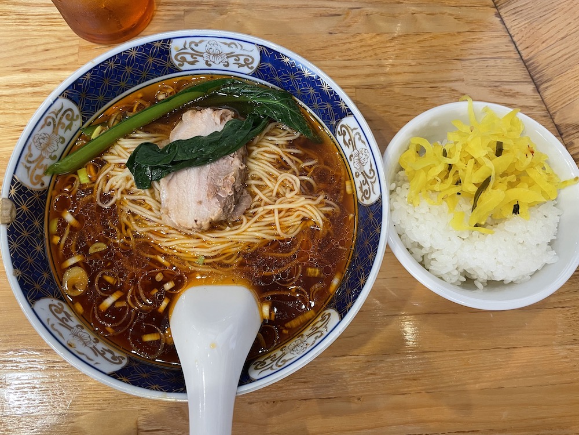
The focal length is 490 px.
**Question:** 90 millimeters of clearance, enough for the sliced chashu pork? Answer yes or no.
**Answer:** Yes

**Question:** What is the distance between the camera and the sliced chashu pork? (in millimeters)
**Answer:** 262

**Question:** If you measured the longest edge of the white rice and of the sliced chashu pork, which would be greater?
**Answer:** white rice

